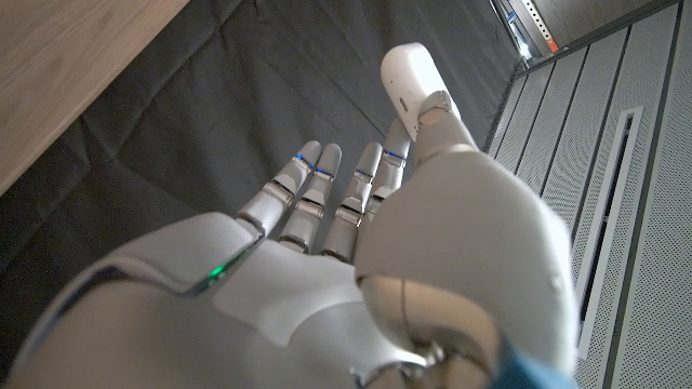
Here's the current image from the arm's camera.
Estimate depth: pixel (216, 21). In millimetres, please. roughly 443 millimeters
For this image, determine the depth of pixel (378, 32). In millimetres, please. roughly 634 millimeters
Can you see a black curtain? yep
